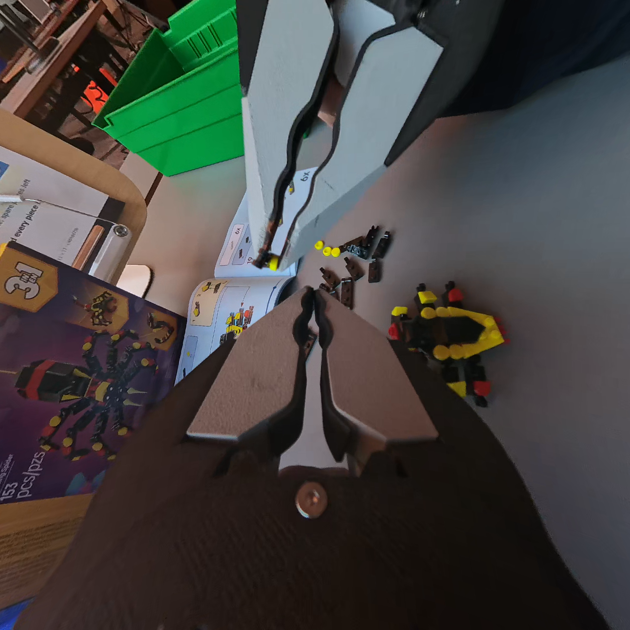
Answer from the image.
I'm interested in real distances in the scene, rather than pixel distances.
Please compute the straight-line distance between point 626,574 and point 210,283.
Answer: ~31.2 cm
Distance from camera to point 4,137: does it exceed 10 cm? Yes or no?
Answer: Yes
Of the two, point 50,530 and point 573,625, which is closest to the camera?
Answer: Point 573,625
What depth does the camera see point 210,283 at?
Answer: ~26.4 cm
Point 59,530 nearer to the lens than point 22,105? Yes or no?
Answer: Yes
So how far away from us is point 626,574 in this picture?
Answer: ~10.9 cm
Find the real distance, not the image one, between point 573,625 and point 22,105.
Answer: ~192.3 cm
